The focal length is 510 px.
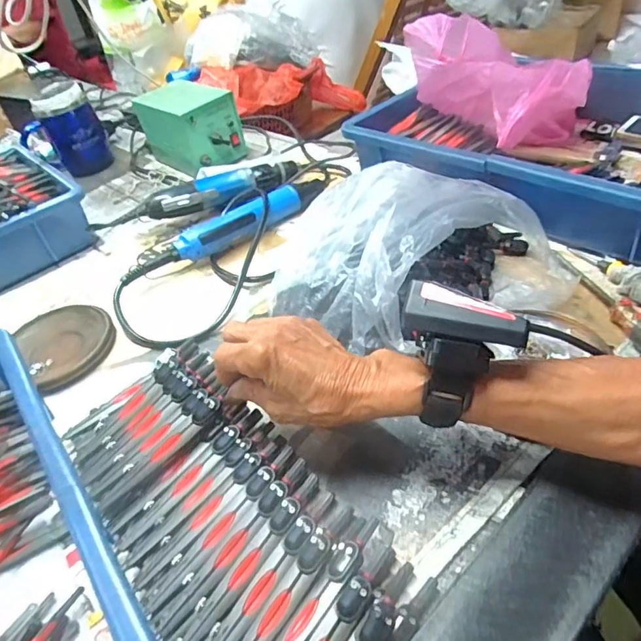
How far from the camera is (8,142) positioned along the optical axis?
88.3 cm

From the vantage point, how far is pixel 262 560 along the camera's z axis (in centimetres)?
30.1

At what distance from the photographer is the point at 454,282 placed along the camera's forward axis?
465 mm

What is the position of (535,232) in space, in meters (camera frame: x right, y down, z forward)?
(0.205, -0.084, 0.487)

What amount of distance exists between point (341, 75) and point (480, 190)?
4.244 feet

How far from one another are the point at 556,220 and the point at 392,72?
45.8 cm

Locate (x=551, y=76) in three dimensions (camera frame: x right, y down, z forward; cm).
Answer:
(24.3, -25.6, 53.7)

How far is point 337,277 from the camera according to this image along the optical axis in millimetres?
448

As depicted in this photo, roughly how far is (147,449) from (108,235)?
39.9cm

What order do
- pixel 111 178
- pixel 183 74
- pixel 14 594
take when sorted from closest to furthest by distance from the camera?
1. pixel 14 594
2. pixel 111 178
3. pixel 183 74

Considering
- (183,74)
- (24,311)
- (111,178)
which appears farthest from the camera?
(183,74)

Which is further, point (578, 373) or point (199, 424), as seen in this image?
point (199, 424)

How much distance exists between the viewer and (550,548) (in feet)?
0.943

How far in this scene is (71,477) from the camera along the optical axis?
0.301 meters

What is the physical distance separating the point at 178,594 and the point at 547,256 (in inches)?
16.38

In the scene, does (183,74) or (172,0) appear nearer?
(183,74)

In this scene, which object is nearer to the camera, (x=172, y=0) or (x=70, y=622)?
(x=70, y=622)

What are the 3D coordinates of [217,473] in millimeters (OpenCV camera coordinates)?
(-71, 105, 351)

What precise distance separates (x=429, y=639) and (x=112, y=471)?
9.25 inches

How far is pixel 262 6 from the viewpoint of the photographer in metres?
1.065

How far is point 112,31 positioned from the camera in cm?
108.9

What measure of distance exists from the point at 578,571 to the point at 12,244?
0.632 meters

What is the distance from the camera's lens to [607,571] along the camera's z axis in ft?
0.895
